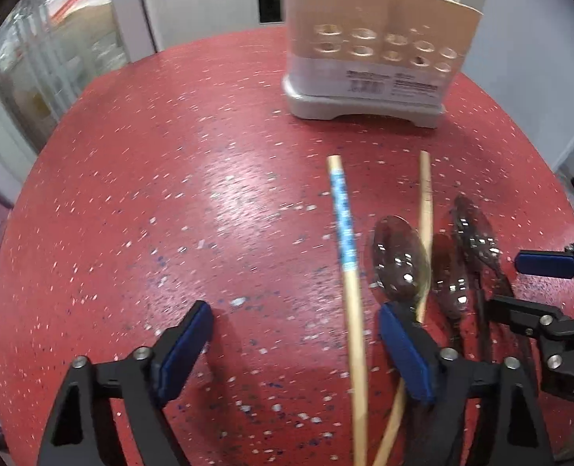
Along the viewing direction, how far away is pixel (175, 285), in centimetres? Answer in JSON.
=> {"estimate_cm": 12.7}
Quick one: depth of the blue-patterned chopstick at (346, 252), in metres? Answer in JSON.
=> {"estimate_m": 0.130}
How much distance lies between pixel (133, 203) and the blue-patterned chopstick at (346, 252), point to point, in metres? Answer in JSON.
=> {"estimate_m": 0.154}
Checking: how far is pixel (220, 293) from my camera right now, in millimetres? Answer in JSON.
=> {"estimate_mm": 124}
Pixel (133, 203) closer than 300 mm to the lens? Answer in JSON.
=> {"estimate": true}
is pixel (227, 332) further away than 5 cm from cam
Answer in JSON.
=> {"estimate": true}
